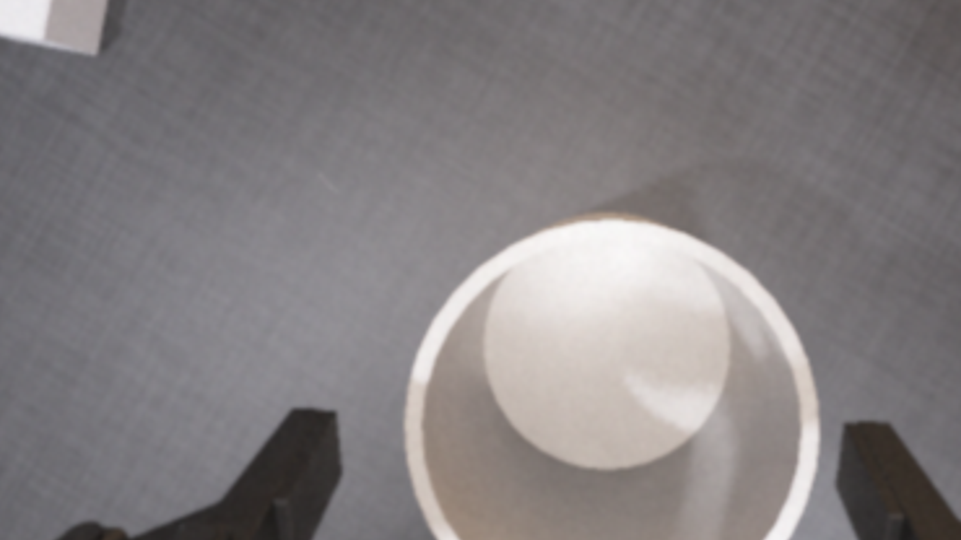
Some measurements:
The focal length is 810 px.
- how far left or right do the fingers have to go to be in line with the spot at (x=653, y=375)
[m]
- 0.018 metres to the right
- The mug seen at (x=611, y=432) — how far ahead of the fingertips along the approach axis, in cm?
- 8.6 centimetres
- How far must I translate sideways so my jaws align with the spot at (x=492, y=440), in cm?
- 2.6 centimetres to the left
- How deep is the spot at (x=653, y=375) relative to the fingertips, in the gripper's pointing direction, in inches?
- 3.6 inches
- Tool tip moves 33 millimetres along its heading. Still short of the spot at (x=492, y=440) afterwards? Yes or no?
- Yes
